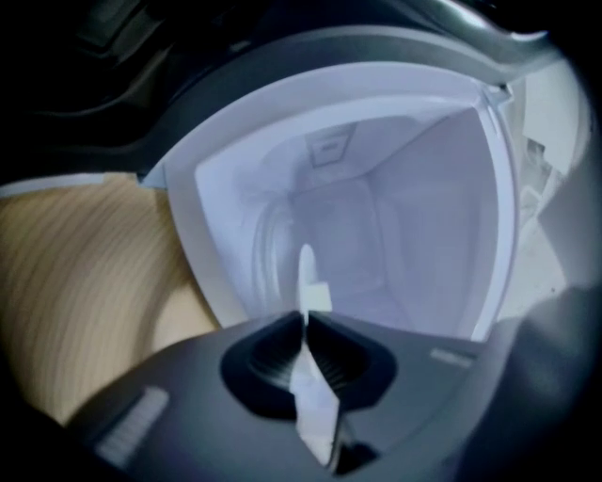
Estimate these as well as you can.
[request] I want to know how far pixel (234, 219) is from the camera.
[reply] around 96 millimetres
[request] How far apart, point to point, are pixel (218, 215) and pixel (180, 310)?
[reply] around 74 millimetres
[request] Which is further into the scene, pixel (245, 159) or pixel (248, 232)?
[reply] pixel (248, 232)
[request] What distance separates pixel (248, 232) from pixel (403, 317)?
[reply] around 298 millimetres
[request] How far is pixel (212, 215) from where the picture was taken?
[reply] around 78 millimetres
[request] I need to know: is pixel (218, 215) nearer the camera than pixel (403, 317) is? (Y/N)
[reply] Y
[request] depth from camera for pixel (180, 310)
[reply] around 75 millimetres
